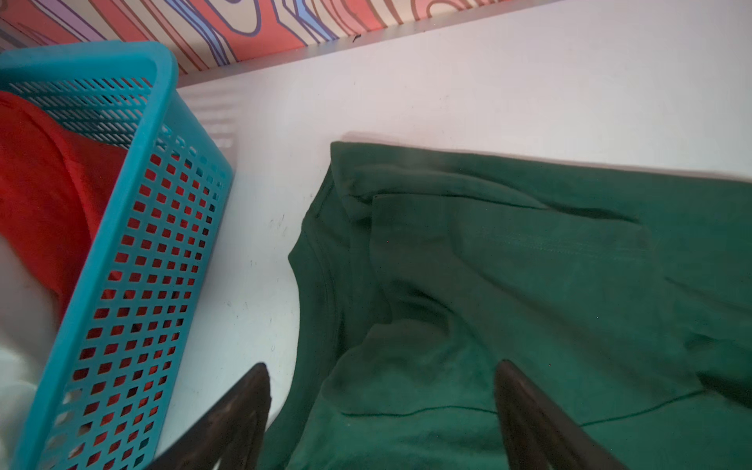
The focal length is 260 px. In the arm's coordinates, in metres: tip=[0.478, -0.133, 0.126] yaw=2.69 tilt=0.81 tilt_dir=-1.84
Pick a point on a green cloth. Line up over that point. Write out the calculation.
Green cloth: pixel (463, 261)
Going straight down, the gripper lands at: (403, 354)
Error right in the image ≈ 0.047 m
Error up in the image ≈ 0.059 m
Image right, in the arm's axes = (cos(yaw), sin(yaw)) = (cos(2.69), sin(2.69)) = (-0.900, 0.436)
Image up, in the arm's axes = (-sin(yaw), cos(yaw)) = (-0.436, -0.900)
Move = error right × image right + error up × image up = 0.047 × (-0.900, 0.436) + 0.059 × (-0.436, -0.900) = (-0.068, -0.033) m
New position = tip + move = (0.478, -0.133) + (-0.068, -0.033) = (0.410, -0.166) m
Length of the move = √((-0.068)² + (-0.033)²) = 0.076 m
Lined up already (within 0.02 m)? 0.076 ≥ 0.02, so no
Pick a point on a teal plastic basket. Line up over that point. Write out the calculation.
Teal plastic basket: pixel (103, 87)
Going straight down, the gripper lands at: (403, 354)
Error right in the image ≈ -0.230 m
Error up in the image ≈ 0.193 m
Image right, in the arm's axes = (cos(yaw), sin(yaw)) = (cos(2.69), sin(2.69)) = (-0.900, 0.436)
Image up, in the arm's axes = (-sin(yaw), cos(yaw)) = (-0.436, -0.900)
Move = error right × image right + error up × image up = -0.230 × (-0.900, 0.436) + 0.193 × (-0.436, -0.900) = (0.123, -0.274) m
New position = tip + move = (0.478, -0.133) + (0.123, -0.274) = (0.601, -0.407) m
Length of the move = √(0.123² + (-0.274)²) = 0.300 m
Lined up already (within 0.02 m)? 0.300 ≥ 0.02, so no
